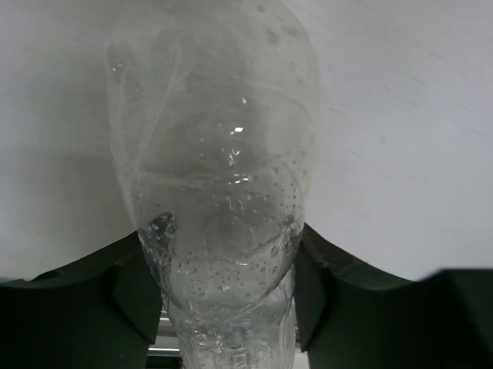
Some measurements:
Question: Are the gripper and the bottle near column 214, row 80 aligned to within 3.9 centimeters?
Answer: No.

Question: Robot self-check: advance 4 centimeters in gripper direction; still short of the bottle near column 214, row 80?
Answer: No.

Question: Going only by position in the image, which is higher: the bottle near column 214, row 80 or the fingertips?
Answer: The bottle near column 214, row 80.

